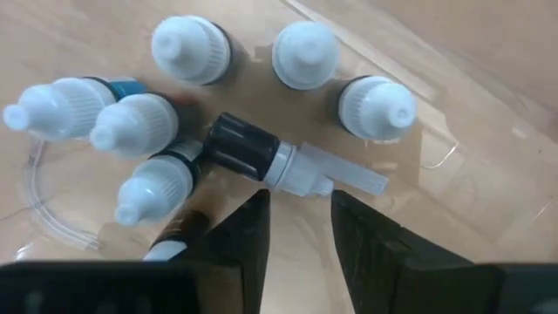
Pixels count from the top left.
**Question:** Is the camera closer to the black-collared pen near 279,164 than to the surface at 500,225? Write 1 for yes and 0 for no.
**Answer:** 1

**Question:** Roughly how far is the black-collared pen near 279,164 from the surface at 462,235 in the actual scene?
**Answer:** It's about 0.093 m.

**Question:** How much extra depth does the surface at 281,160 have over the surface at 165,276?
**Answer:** Something like 0.070 m.

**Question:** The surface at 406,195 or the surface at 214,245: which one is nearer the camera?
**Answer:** The closer one is the surface at 214,245.

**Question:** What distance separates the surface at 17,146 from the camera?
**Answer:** Close to 0.119 m.

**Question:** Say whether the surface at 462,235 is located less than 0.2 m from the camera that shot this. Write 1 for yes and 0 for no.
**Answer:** 1

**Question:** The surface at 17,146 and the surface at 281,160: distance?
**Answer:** Looks like 0.114 m.

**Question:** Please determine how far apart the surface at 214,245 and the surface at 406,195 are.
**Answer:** Somewhere around 0.093 m.

